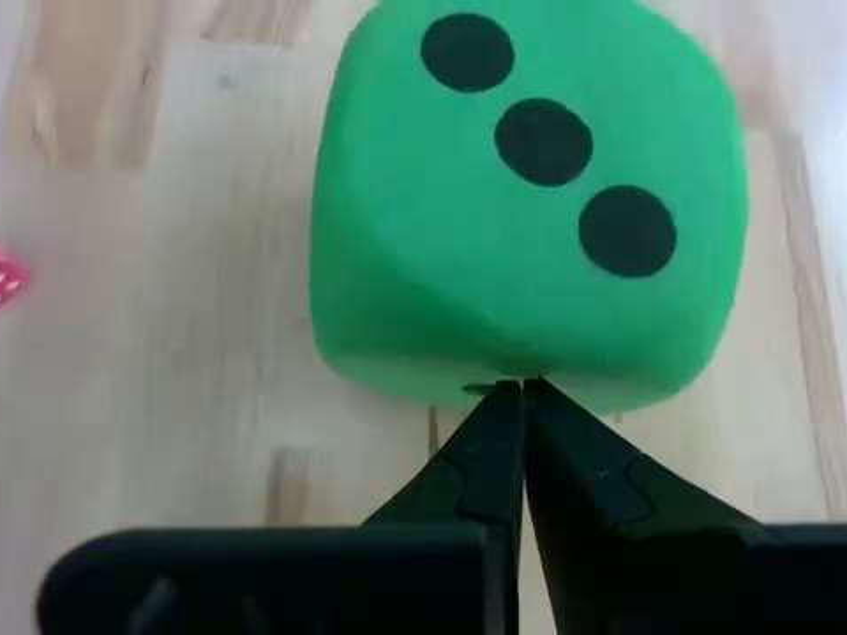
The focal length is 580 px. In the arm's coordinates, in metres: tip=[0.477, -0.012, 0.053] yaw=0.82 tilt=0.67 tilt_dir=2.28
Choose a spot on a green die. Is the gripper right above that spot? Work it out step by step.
Green die: pixel (530, 193)
Where the gripper would land: (497, 441)
Offset right in the picture ≈ -0.004 m
Offset up in the picture ≈ 0.033 m
Picture right, in the arm's axes = (cos(yaw), sin(yaw)) = (cos(0.82), sin(0.82)) = (0.682, 0.731)
Picture up, in the arm's axes = (-sin(yaw), cos(yaw)) = (-0.731, 0.682)
Move = offset right × picture right + offset up × picture up = -0.004 × (0.682, 0.731) + 0.033 × (-0.731, 0.682) = (-0.027, 0.020) m
Target = tip + move = (0.477, -0.012) + (-0.027, 0.020) = (0.450, 0.008) m
Distance to move = √((-0.027)² + 0.020²) = 0.034 m
Lined up (within 0.02 m)? 0.034 ≥ 0.02, so no
